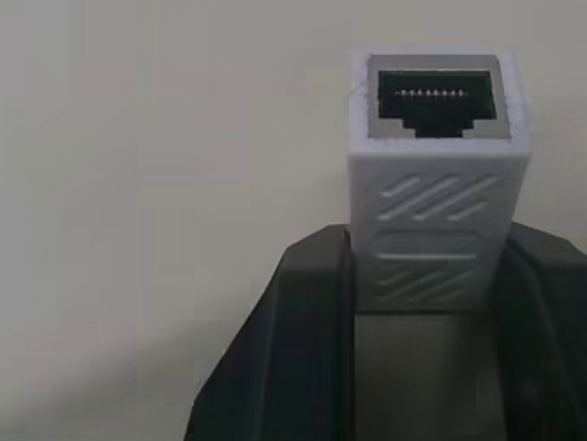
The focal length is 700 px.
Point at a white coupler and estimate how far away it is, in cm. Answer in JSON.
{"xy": [438, 168], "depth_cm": 7.7}
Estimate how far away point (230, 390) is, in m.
0.07
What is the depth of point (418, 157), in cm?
7.6
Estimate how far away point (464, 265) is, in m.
0.09
